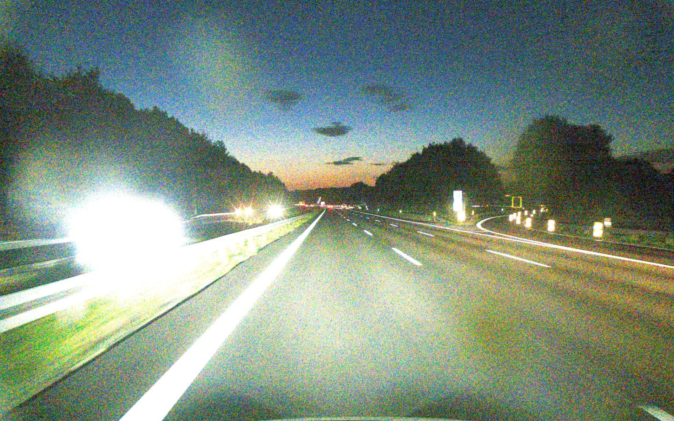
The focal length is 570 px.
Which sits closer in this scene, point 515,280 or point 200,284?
point 200,284

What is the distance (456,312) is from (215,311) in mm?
3591

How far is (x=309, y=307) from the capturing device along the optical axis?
8814 millimetres

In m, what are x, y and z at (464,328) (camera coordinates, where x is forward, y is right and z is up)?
(7.28, 1.56, -1.49)

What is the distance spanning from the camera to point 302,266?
14792mm

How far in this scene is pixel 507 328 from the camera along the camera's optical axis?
743 cm

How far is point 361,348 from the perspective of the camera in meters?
6.20

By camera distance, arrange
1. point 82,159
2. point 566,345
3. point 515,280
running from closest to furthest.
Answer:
point 566,345
point 515,280
point 82,159

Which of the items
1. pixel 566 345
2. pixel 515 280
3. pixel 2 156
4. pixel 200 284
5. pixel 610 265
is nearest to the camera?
pixel 566 345

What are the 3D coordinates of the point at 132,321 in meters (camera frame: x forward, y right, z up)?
(7.97, -2.95, -1.54)

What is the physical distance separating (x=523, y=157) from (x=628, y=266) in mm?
61103

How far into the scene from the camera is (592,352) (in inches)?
244

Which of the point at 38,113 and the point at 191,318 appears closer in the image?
the point at 191,318

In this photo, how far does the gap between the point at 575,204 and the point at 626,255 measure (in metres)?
36.9

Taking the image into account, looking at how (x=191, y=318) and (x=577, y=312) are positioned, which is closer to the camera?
(x=191, y=318)

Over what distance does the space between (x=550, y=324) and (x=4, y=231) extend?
4554 cm

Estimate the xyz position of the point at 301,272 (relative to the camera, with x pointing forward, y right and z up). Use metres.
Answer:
(13.29, -0.96, -1.46)

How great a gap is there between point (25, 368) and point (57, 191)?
182ft

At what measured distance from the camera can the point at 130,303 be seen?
8.30 m

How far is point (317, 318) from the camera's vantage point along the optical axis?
7863 mm

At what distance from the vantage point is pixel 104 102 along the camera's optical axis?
6836 centimetres

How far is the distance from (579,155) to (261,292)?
184 ft

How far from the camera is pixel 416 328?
729 cm
